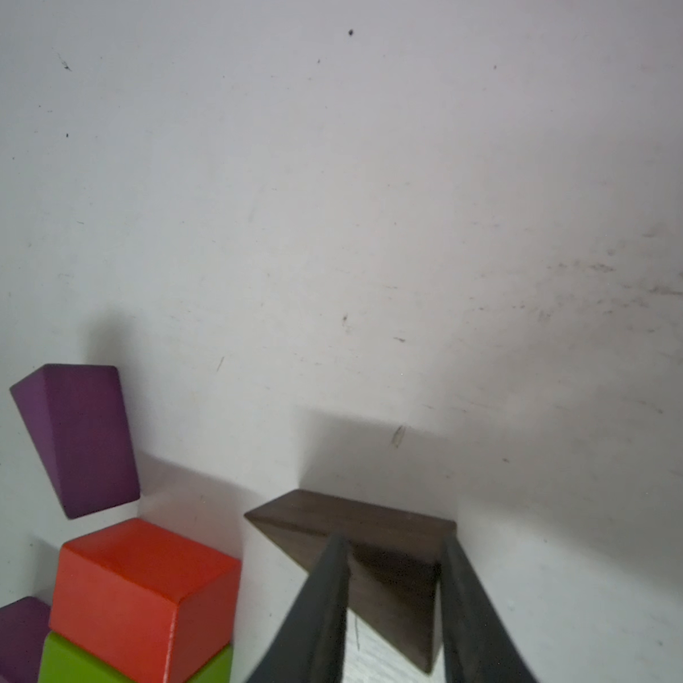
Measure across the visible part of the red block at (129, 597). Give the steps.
Physical size ≈ 6.7 cm
Endpoints: (58, 568), (230, 639)
Size in the image = √((230 - 58)² + (639 - 568)²) = 186 px
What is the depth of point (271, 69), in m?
0.162
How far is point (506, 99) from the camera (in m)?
0.127
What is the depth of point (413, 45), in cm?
14.0
